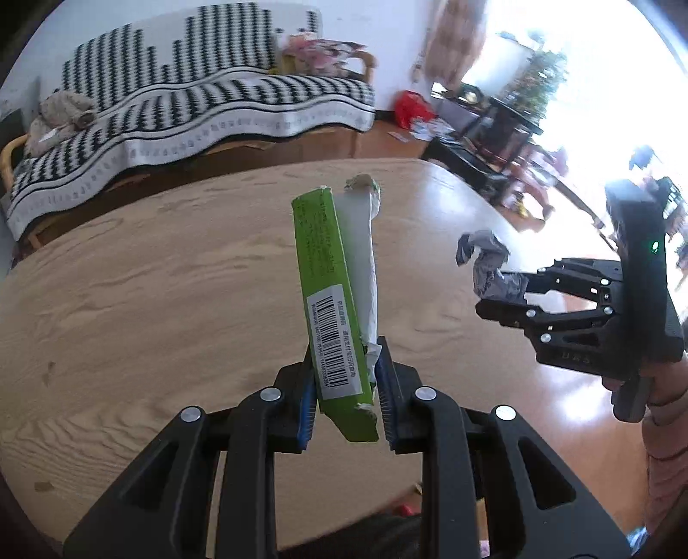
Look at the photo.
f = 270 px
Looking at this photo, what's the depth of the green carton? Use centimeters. 10.4
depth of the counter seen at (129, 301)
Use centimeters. 25.6
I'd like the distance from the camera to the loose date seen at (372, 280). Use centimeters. No loose date visible.
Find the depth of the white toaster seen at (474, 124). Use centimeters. Not in view.
